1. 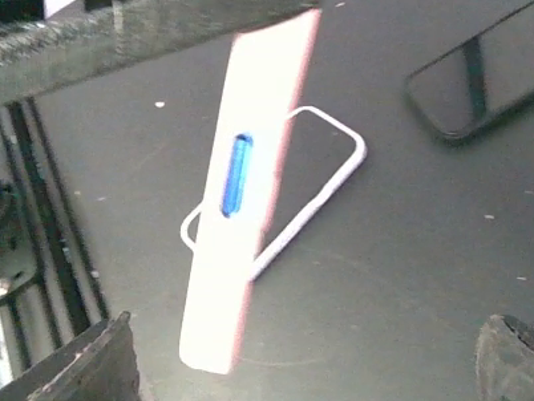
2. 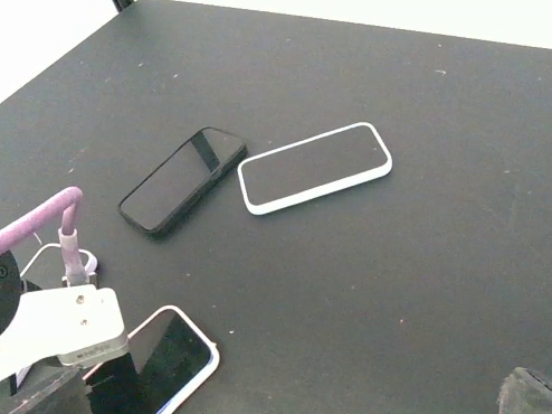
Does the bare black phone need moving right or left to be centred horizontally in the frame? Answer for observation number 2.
right
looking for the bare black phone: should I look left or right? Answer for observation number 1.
right
